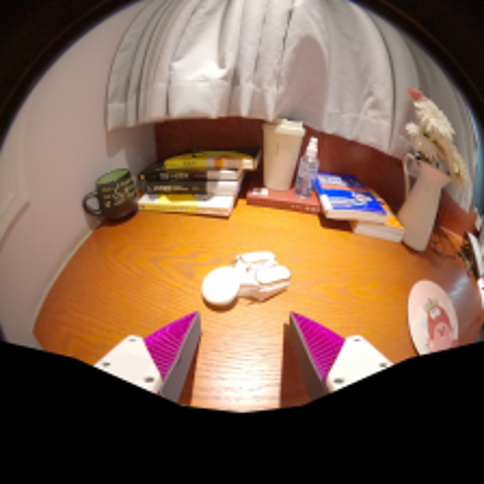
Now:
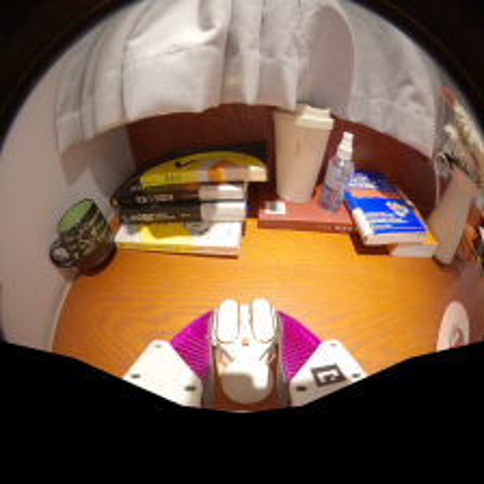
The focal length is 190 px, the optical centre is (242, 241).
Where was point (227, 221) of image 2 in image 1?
[224, 195]
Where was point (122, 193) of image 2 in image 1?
[149, 171]
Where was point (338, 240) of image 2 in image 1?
[307, 217]
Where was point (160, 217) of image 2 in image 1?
[177, 188]
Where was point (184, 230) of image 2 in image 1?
[193, 198]
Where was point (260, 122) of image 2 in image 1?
[257, 132]
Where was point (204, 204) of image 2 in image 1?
[209, 181]
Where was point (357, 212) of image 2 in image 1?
[323, 197]
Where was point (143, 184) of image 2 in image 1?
[167, 166]
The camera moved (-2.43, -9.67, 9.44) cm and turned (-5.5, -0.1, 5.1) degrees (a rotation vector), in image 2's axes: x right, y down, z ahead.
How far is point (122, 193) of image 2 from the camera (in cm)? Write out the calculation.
Match in image 1: (149, 171)
Lens distortion: too large to triangulate
Estimated depth: about 27.4 cm
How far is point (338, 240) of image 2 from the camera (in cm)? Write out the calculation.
Match in image 1: (307, 217)
Lens distortion: too large to triangulate
Estimated depth: about 27.8 cm
